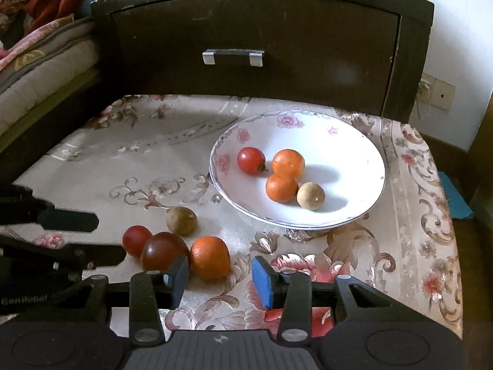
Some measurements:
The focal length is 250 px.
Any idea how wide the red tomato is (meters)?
0.030 meters
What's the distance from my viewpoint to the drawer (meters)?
0.309 meters
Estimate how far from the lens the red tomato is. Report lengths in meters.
0.260 meters
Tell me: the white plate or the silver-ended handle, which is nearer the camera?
the white plate
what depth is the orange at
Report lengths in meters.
0.188 meters
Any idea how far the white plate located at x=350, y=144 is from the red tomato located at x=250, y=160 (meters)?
0.124 meters
